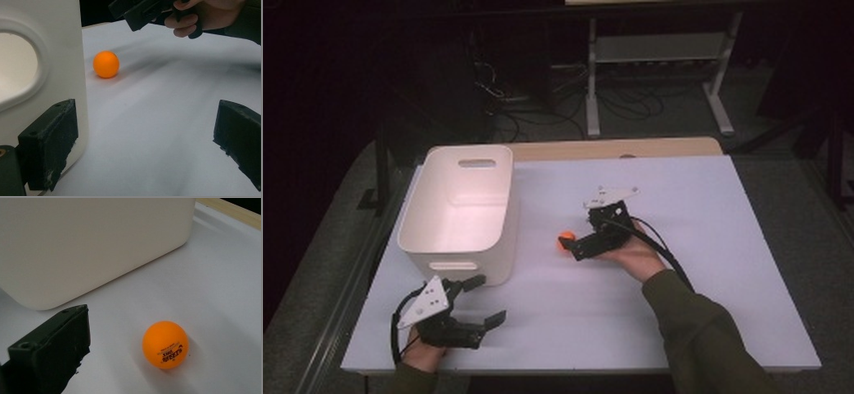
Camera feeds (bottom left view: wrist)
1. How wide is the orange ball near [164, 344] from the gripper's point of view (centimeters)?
3.8cm
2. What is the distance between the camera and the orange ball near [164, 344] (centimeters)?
13.8cm
